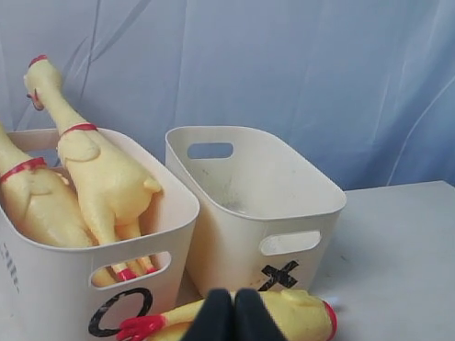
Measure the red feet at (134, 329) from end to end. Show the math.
Physical span ≈ 4.1 cm
Edges: (118, 340), (156, 315)
Apparent span = √((156 - 118)² + (340 - 315)²) = 45 px
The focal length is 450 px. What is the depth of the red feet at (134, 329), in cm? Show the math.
Distance = focal length · physical span / apparent span = 450 · 4.1 / 45 = 41.0 cm
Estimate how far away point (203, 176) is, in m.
0.70
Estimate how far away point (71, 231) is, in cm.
47.5
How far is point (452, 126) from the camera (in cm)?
110.6
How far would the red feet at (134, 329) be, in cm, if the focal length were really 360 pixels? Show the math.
Distance = focal length · physical span / apparent span = 360 · 4.1 / 45 = 32.8 cm
